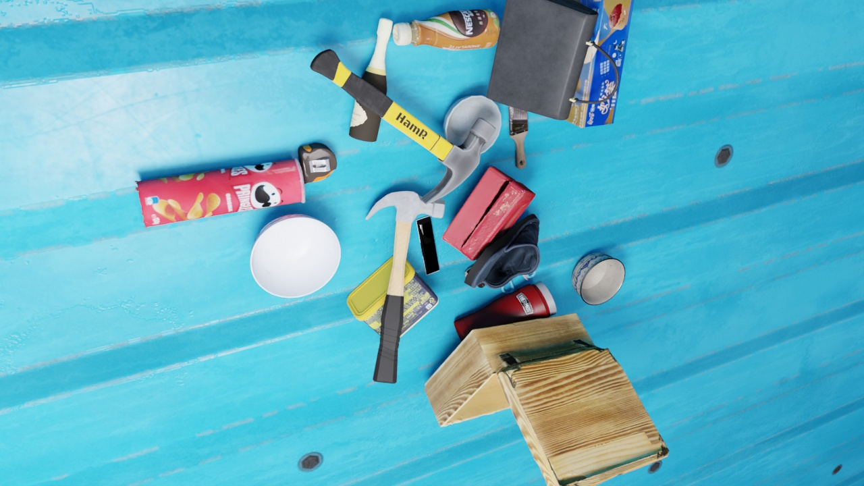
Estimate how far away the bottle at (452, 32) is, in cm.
95.9
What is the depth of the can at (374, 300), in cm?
114.6
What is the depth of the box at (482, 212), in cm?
109.6
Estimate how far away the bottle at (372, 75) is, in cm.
95.6
